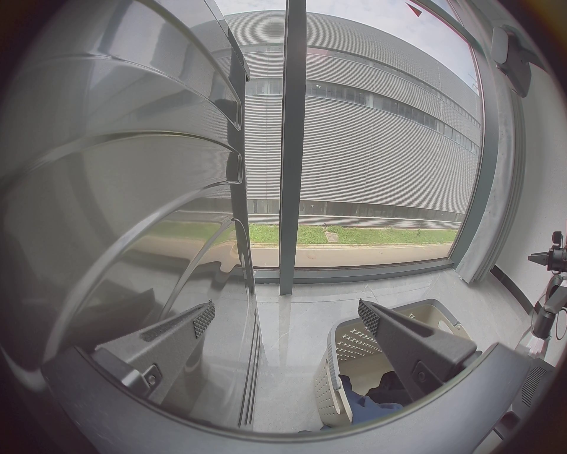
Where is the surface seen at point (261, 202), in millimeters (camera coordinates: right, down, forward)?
(-101, -109, 703)

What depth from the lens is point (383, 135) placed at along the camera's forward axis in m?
0.585

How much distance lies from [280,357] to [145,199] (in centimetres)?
66.8

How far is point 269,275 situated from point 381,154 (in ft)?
2.827

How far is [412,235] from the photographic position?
83.5cm

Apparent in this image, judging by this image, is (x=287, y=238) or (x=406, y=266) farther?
(x=406, y=266)

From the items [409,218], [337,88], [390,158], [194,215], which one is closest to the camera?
[194,215]

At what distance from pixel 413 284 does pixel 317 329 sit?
74.5 centimetres

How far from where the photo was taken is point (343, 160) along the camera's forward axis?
64.4cm

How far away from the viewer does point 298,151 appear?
0.484 m

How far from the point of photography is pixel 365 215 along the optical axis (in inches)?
30.13

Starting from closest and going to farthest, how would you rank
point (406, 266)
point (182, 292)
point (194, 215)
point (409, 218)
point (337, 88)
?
1. point (182, 292)
2. point (194, 215)
3. point (337, 88)
4. point (409, 218)
5. point (406, 266)

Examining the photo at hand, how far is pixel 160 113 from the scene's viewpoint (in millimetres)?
60

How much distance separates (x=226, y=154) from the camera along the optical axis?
0.174m

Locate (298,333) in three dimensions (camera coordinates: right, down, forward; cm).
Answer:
(6.5, 46.0, 57.9)

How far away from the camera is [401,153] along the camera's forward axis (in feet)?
2.025

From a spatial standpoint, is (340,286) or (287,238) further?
(340,286)

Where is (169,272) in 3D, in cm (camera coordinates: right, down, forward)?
(-7.4, 3.0, 8.4)

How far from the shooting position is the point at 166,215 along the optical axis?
82 mm

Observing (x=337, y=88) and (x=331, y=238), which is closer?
(x=337, y=88)

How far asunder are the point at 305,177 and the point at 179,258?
0.660m

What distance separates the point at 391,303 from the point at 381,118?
95.3cm

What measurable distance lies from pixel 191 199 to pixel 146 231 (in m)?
0.051
